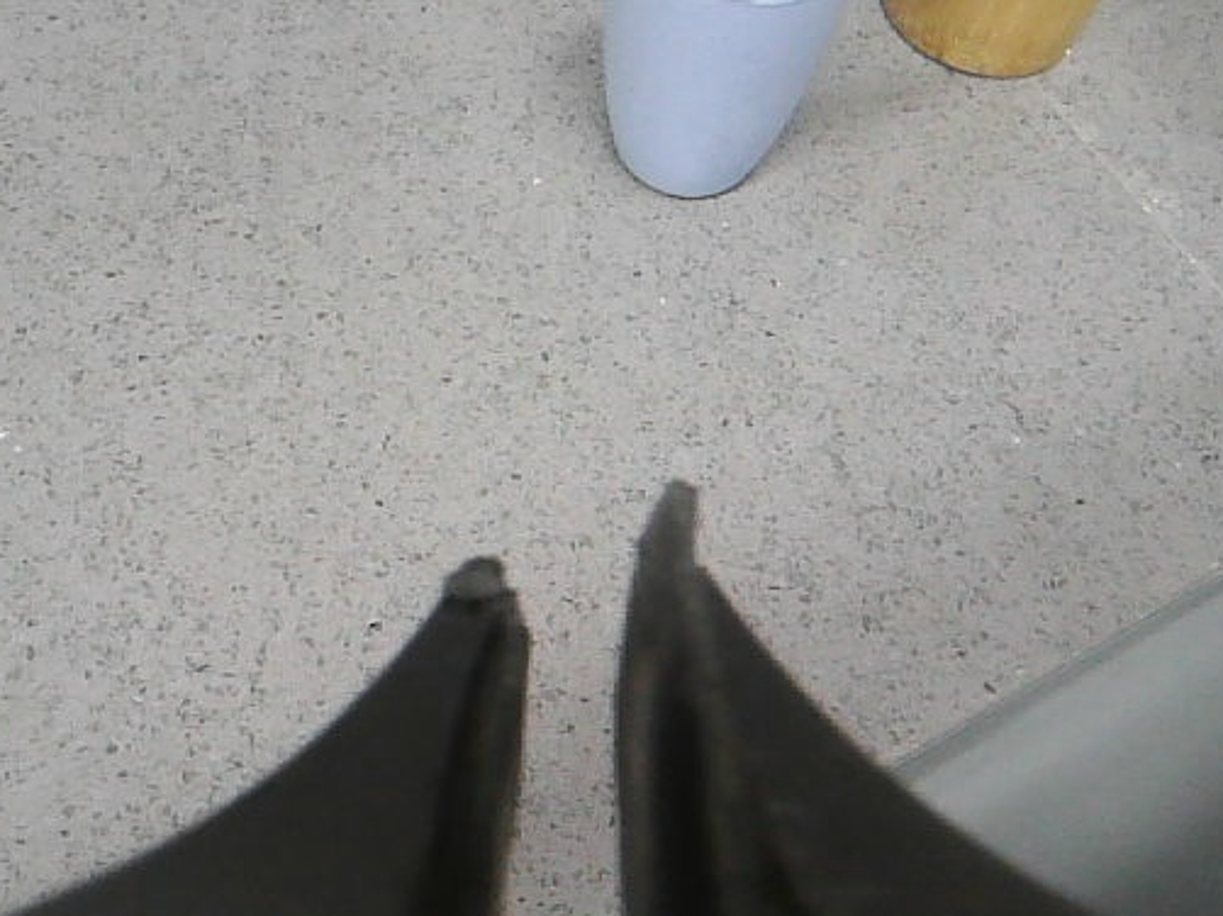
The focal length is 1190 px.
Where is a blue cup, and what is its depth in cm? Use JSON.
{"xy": [710, 49], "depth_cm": 35.1}
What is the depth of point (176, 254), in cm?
39.7
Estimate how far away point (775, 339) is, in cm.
40.3
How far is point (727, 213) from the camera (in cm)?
42.9
